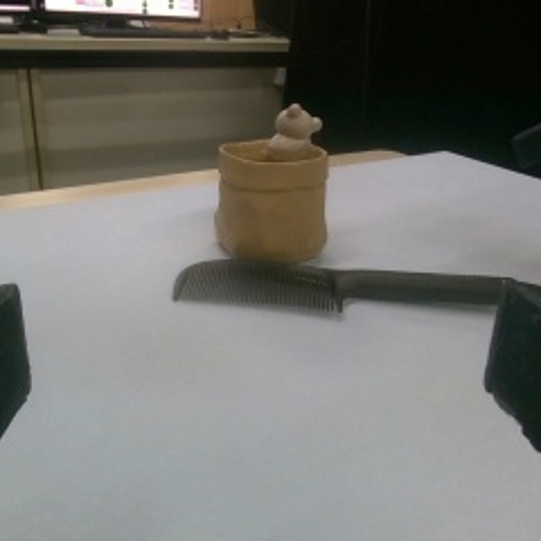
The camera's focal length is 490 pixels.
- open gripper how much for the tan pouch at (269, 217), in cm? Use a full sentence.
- The real-world width of the tan pouch at (269, 217) is close to 7.5 cm.
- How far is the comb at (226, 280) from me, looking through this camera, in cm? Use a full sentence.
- The distance from the camera to the comb at (226, 280) is 32.9 cm.
